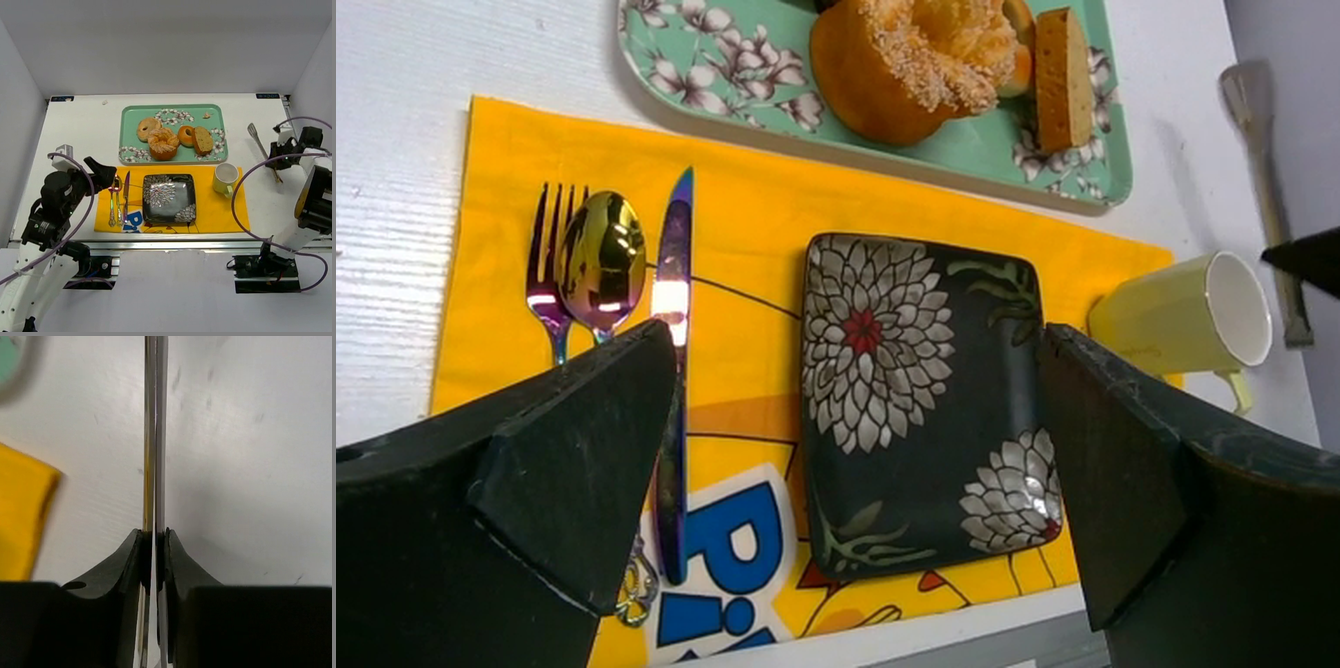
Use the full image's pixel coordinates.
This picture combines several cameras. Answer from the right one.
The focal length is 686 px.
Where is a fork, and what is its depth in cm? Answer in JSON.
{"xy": [549, 270], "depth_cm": 32.6}
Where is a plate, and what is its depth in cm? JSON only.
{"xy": [920, 394], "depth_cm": 43.1}
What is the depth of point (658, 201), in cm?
37.2
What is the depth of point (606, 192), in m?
0.33
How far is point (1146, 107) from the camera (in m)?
0.69
